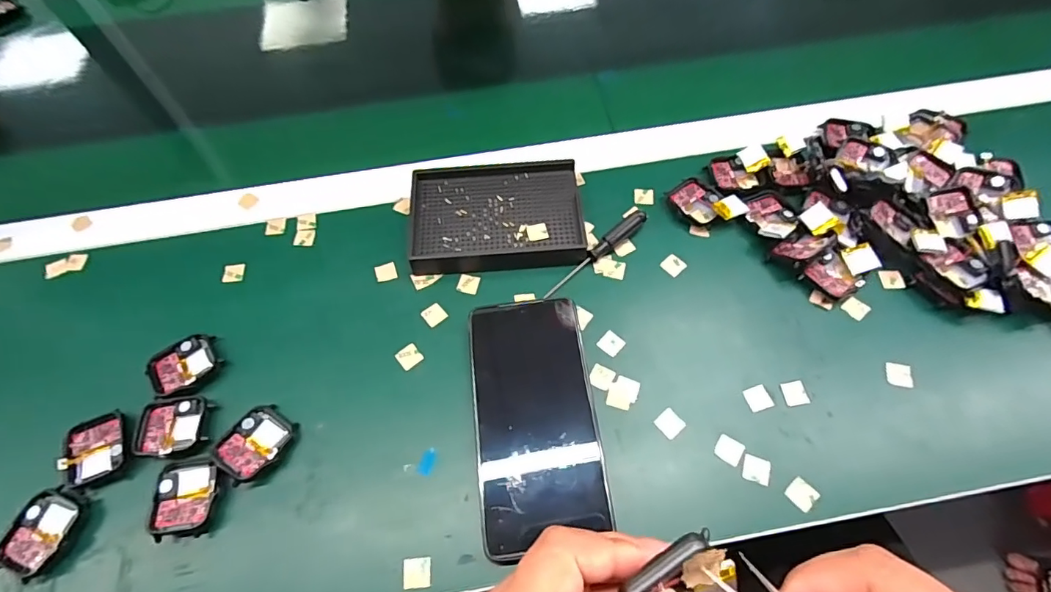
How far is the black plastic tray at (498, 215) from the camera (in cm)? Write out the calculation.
Endpoints: (409, 224), (582, 211)
Physical span ≈ 14.1 cm
Apparent span = sqrt((582 - 409)^2 + (224 - 211)^2) = 173 px
Focal length ≈ 490 px
Depth = focal length * physical span / apparent span = 490 * 14.1 / 173 = 39.9 cm
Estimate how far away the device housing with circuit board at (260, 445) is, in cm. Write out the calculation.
Endpoints: (226, 473), (283, 415)
Physical span ≈ 5.3 cm
Apparent span = sqrt((283 - 226)^2 + (473 - 415)^2) = 81 px
Depth = focal length * physical span / apparent span = 490 * 5.3 / 81 = 32.1 cm
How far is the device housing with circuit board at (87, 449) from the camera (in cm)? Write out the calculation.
Endpoints: (90, 419), (90, 485)
Physical span ≈ 4.4 cm
Apparent span = 485 - 419 = 66 px
Depth = focal length * physical span / apparent span = 490 * 4.4 / 66 = 32.7 cm
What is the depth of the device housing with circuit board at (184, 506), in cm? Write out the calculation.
Endpoints: (184, 462), (184, 536)
Physical span ≈ 4.6 cm
Apparent span = 536 - 462 = 74 px
Depth = focal length * physical span / apparent span = 490 * 4.6 / 74 = 30.5 cm
